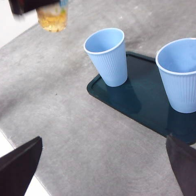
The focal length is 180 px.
Is the gripper currently to the right of the tray seen at (x=141, y=98), so that it must move left? (yes/no)
No

Along the tool's pointing axis, how far past the tip is the tray seen at (x=141, y=98), in meters?
0.249 metres

